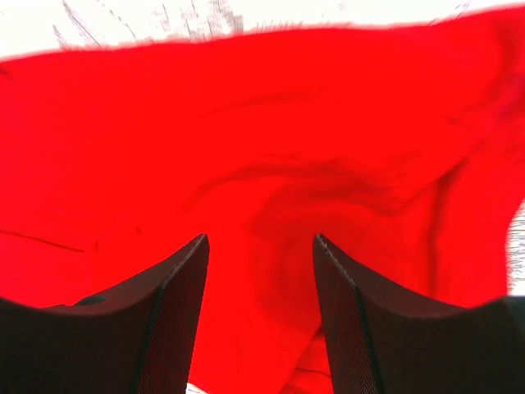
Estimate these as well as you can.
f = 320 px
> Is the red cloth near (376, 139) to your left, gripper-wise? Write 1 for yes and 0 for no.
0
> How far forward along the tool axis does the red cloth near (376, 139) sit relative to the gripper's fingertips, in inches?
The forward distance from the fingertips along the gripper's axis to the red cloth near (376, 139) is 2.1 inches.
